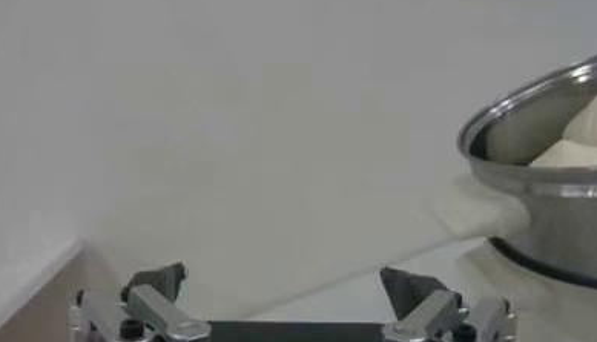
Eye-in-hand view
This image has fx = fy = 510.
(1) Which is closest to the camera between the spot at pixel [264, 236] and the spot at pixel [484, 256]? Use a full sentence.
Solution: In the depth comparison of the spot at pixel [264, 236] and the spot at pixel [484, 256], the closer one is the spot at pixel [484, 256].
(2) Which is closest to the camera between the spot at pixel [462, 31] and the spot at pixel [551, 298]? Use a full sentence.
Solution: In the depth comparison of the spot at pixel [462, 31] and the spot at pixel [551, 298], the closer one is the spot at pixel [551, 298].
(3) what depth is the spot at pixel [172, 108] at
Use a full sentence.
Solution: The range from the camera to the spot at pixel [172, 108] is 69.3 centimeters.
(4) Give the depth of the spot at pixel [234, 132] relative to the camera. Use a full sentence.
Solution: The image puts the spot at pixel [234, 132] at a depth of 70.0 centimeters.
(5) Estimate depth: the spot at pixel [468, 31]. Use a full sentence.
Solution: The spot at pixel [468, 31] lies at roughly 66.3 centimeters from the camera.
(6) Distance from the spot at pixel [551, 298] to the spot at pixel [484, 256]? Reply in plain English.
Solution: Straight-line distance, the spot at pixel [484, 256] to the spot at pixel [551, 298]: 6.8 centimeters.
